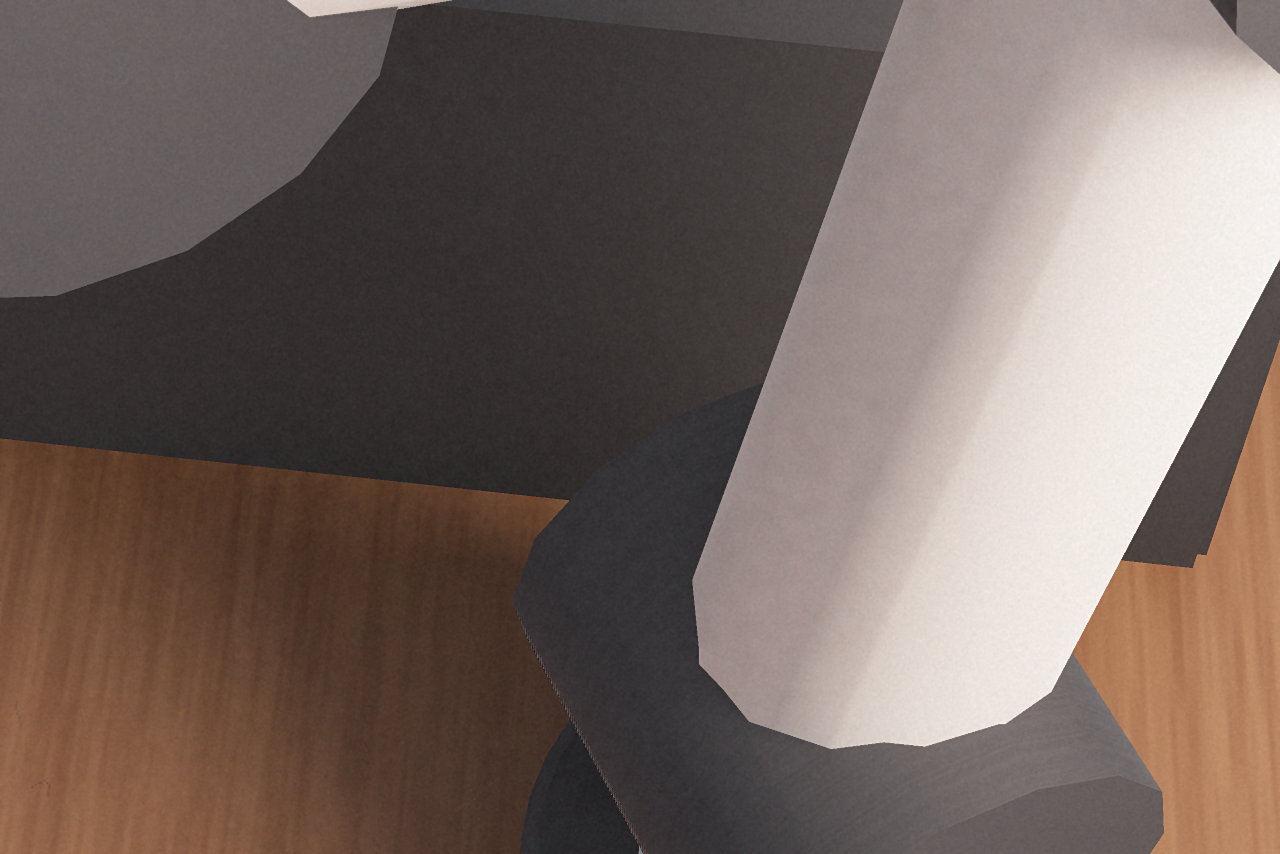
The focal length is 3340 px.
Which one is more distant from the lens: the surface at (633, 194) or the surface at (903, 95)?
surface at (633, 194)

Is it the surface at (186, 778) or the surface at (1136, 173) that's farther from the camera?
surface at (186, 778)

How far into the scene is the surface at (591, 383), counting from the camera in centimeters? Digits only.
81.4

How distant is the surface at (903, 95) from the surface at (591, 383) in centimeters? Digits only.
27.1

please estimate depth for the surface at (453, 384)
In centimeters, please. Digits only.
82.0

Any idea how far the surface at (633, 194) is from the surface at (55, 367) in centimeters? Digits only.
16.9

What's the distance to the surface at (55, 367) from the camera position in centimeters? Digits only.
83.2

